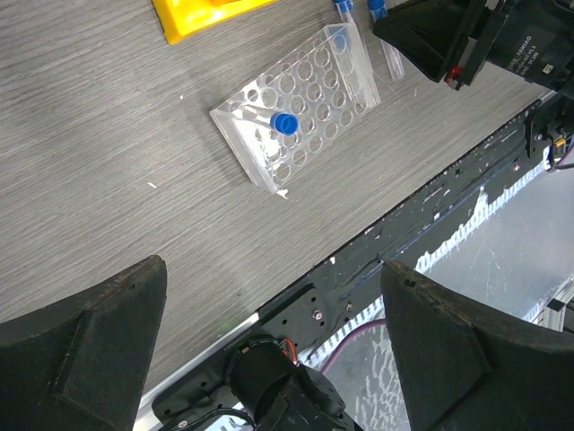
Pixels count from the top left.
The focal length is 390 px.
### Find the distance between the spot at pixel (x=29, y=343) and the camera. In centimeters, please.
6.7 centimeters

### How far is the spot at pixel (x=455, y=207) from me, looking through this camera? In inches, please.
21.1 inches

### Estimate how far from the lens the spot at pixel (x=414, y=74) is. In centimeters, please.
41.6 centimeters

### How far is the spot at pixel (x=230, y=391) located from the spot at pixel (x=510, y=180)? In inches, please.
20.0 inches

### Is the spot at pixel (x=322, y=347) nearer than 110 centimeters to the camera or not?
yep

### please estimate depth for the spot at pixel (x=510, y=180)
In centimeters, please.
60.0 centimeters

